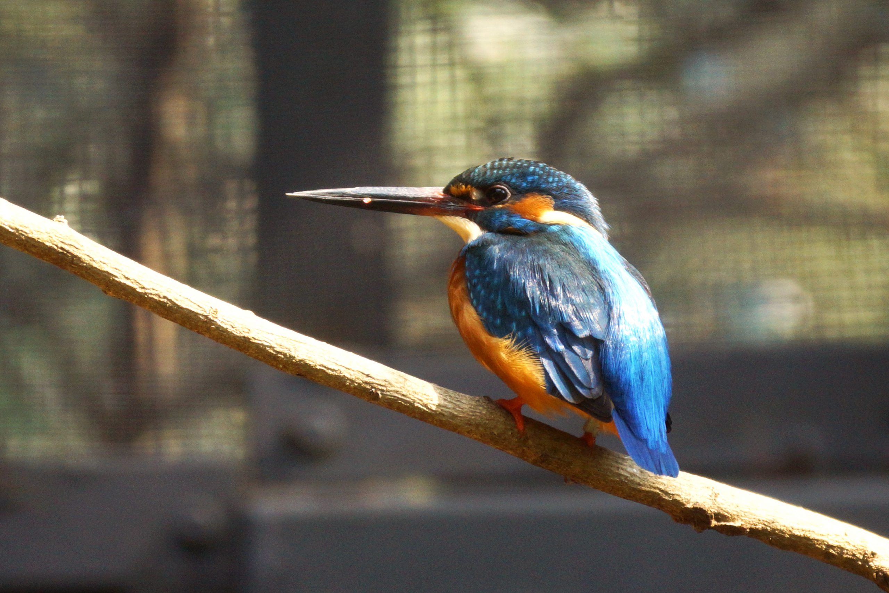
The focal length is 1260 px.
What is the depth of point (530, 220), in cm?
35.8
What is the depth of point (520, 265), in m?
0.333
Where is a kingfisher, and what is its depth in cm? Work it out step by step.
Location: (547, 299)
Edge pixels: (448, 184), (678, 472)
Size in the image = √((678 - 448)² + (472 - 184)²) = 369 px
Real size ≈ 9.6 cm
Distance from the camera = focal length × real size / size in the image = 1260 × 9.6 / 369 = 32.8 cm
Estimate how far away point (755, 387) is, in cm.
48.0
